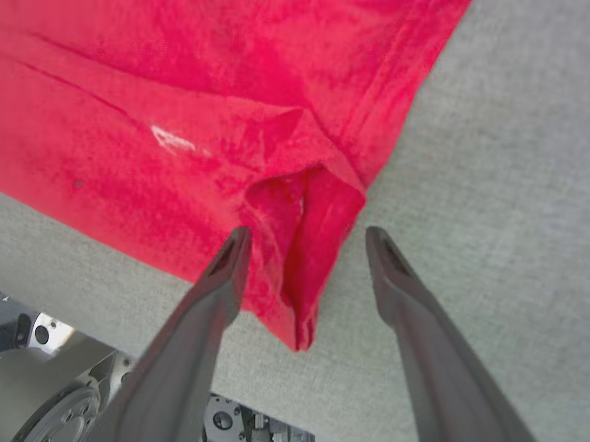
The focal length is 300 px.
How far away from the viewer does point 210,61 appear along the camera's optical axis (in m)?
0.116

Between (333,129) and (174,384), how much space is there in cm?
9.5

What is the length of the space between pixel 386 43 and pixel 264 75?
0.047 m

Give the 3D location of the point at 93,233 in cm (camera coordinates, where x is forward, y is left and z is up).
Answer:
(14.3, 9.5, -0.6)

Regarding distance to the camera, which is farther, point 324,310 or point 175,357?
point 324,310

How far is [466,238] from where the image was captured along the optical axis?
0.116 meters

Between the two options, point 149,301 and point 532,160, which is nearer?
point 532,160

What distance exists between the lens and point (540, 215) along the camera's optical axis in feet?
0.362

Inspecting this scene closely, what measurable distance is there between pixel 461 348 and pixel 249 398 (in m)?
0.125

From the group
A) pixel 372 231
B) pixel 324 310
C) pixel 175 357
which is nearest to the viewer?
pixel 175 357

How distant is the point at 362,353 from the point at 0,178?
7.54 inches

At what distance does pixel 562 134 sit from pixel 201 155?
137 millimetres

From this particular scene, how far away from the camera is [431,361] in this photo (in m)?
0.063

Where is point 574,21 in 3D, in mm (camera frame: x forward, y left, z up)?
(99, -102, 73)

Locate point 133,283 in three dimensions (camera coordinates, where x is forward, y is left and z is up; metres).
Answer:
(0.149, 0.079, -0.031)

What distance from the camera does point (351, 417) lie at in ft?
0.468

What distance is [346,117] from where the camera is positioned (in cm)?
11.4

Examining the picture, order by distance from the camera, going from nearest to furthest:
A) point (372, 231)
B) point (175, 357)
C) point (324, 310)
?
point (175, 357)
point (372, 231)
point (324, 310)

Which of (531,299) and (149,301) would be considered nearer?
(531,299)

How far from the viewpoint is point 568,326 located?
0.379 feet

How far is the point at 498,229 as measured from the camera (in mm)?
114

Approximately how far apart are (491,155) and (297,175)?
2.93 inches

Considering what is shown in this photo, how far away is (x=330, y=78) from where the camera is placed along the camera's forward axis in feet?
0.370
